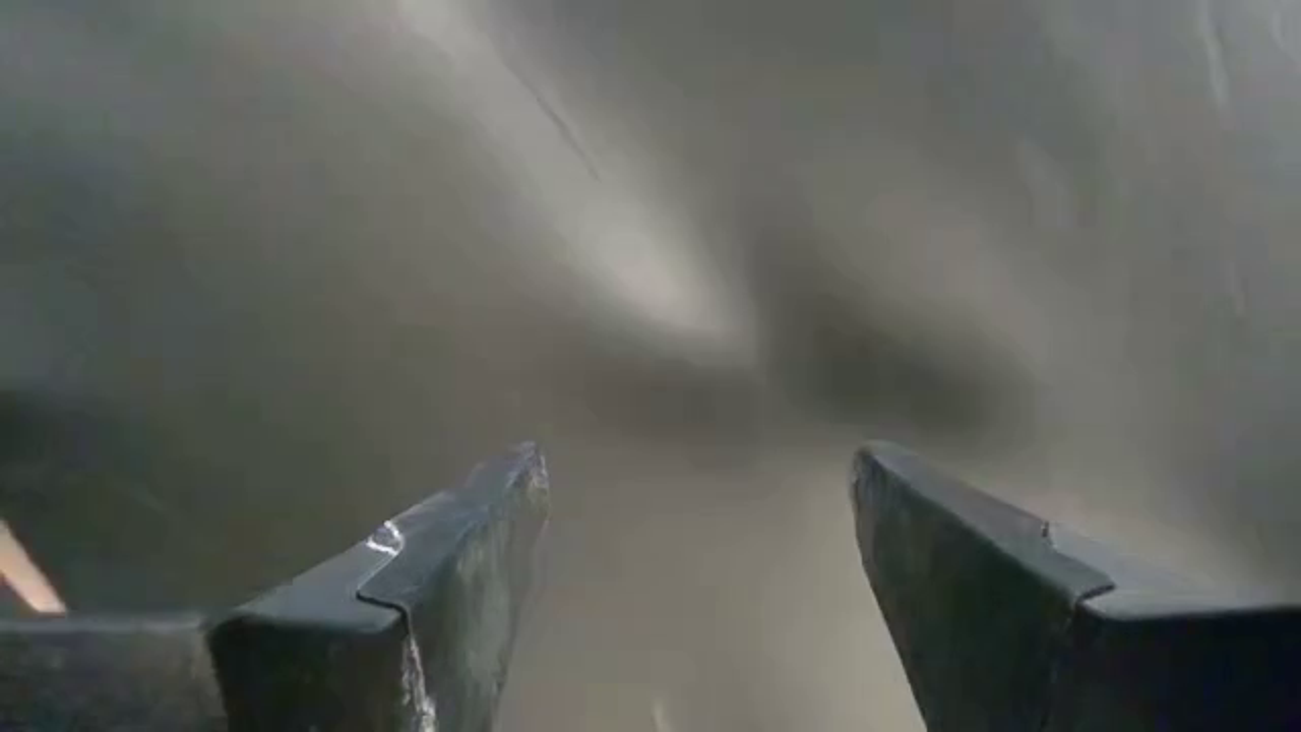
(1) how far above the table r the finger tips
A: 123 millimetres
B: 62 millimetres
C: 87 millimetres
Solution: B
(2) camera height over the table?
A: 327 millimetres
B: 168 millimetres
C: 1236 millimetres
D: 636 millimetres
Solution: B
